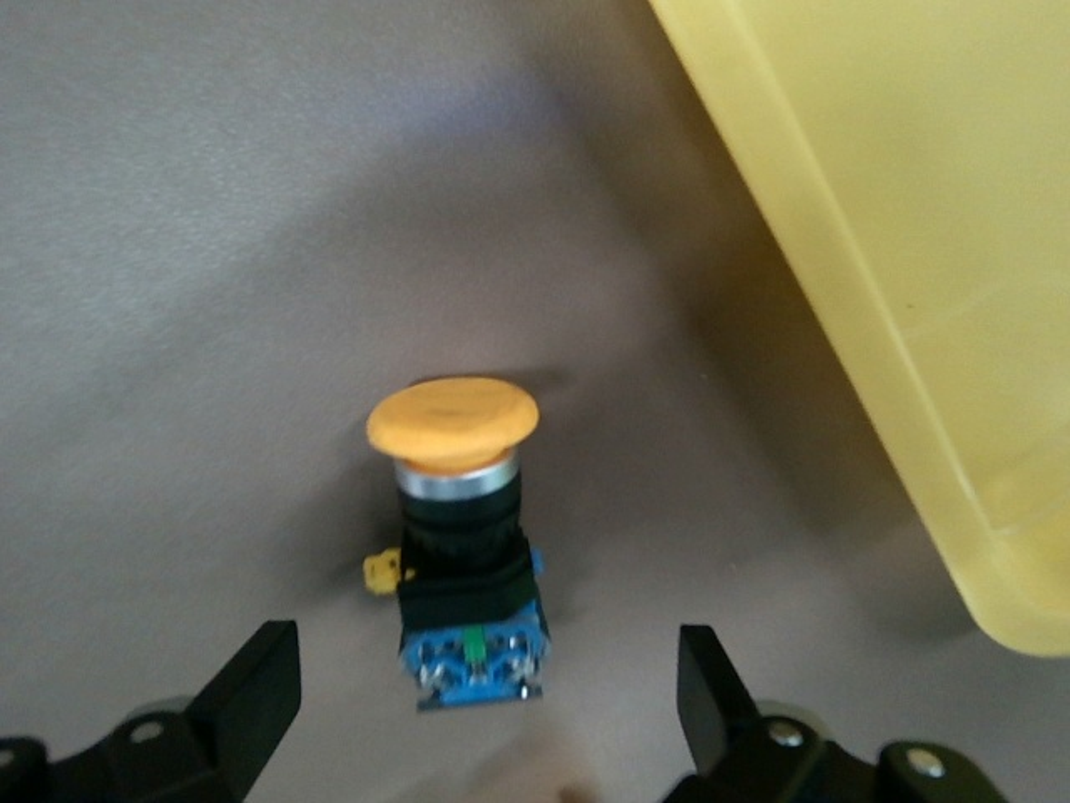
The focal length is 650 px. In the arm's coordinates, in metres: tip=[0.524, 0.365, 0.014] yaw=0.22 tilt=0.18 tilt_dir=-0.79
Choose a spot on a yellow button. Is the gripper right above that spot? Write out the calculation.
Yellow button: at (455, 425)
Going straight down, the gripper lands at: (496, 639)
Gap right in the image: about -0.008 m
Gap up in the image: about 0.059 m
Image right, in the arm's axes = (cos(yaw), sin(yaw)) = (cos(0.22), sin(0.22)) = (0.976, 0.218)
Image up, in the arm's axes = (-sin(yaw), cos(yaw)) = (-0.218, 0.976)
Move = gap right * image right + gap up * image up = -0.008 * (0.976, 0.218) + 0.059 * (-0.218, 0.976) = (-0.021, 0.056) m
Target = tip + move = (0.524, 0.365) + (-0.021, 0.056) = (0.503, 0.421) m
Length of the move = sqrt((-0.021)^2 + 0.056^2) = 0.060 m
Lined up (within 0.02 m)? 0.060 >= 0.02, so no
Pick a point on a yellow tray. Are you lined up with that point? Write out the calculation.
Yellow tray: at (896, 132)
Going straight down, the gripper lands at: (496, 639)
Gap right in the image: about 0.102 m
Gap up in the image: about 0.123 m
Image right, in the arm's axes = (cos(yaw), sin(yaw)) = (cos(0.22), sin(0.22)) = (0.976, 0.218)
Image up, in the arm's axes = (-sin(yaw), cos(yaw)) = (-0.218, 0.976)
Move = gap right * image right + gap up * image up = 0.102 * (0.976, 0.218) + 0.123 * (-0.218, 0.976) = (0.073, 0.142) m
Target = tip + move = (0.524, 0.365) + (0.073, 0.142) = (0.597, 0.507) m
Length of the move = sqrt(0.073^2 + 0.142^2) = 0.160 m
Lined up (within 0.02 m)? 0.160 >= 0.02, so no
